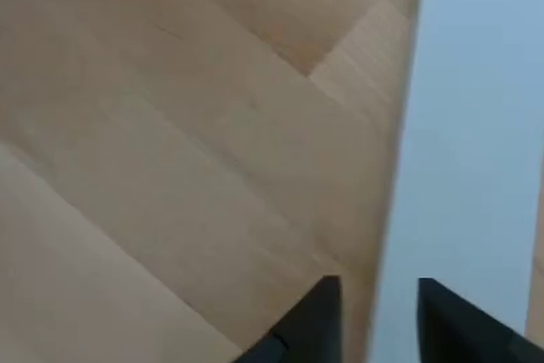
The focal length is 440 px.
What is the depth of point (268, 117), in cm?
16.0
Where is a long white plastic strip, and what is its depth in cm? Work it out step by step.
Position in the image: (460, 226)
Edges: (391, 210), (534, 229)
Apparent span = √((534 − 391)² + (229 − 210)²) = 144 px
Actual span ≈ 5.3 cm
Distance = focal length × actual span / apparent span = 440 × 5.3 / 144 = 16.2 cm
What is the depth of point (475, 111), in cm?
16.1
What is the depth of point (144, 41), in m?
0.162
